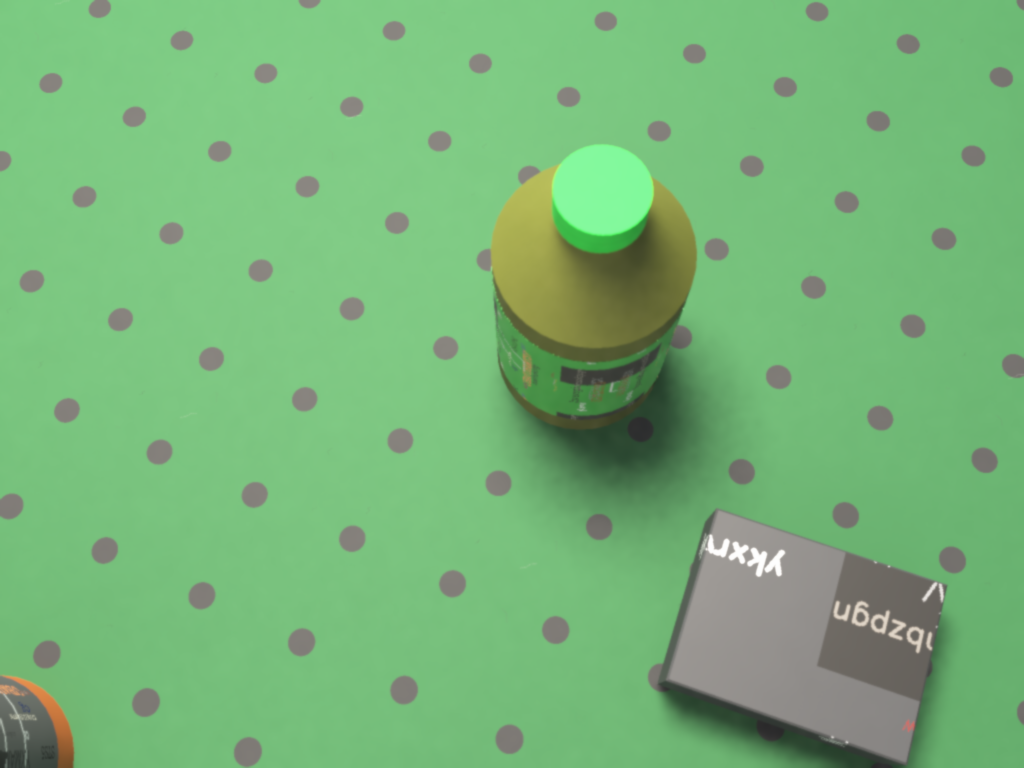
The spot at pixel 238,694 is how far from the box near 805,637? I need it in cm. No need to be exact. 22 centimetres
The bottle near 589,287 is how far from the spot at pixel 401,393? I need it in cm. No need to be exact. 14 centimetres
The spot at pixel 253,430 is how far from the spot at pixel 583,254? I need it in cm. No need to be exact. 18 centimetres
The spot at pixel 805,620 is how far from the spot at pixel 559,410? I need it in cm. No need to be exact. 12 centimetres
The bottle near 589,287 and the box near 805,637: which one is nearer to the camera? the bottle
